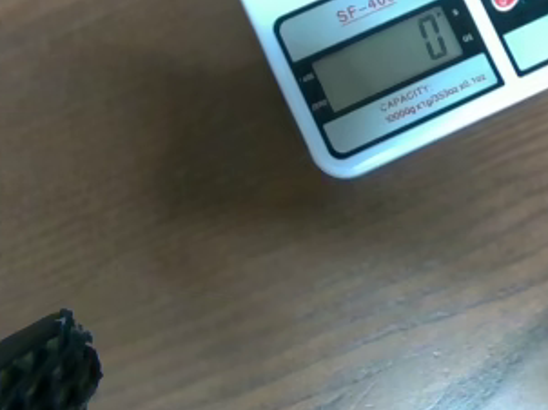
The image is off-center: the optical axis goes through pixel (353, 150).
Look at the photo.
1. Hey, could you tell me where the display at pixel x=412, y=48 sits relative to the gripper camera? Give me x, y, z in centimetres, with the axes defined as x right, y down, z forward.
[2.1, -3.6, 21.2]
